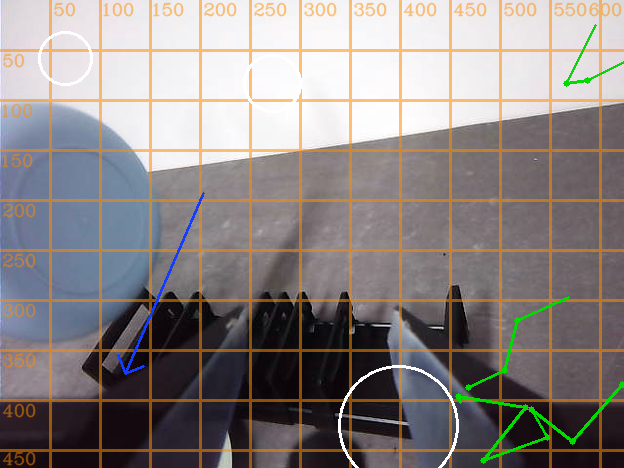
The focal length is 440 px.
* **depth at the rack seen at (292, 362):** 46 cm.
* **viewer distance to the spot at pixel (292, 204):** 73 cm.
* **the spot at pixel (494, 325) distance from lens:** 46 cm.
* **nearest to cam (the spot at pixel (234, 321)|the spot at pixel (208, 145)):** The spot at pixel (234, 321).
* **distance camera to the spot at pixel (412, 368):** 11 cm.
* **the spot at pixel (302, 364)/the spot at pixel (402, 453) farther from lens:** The spot at pixel (302, 364).
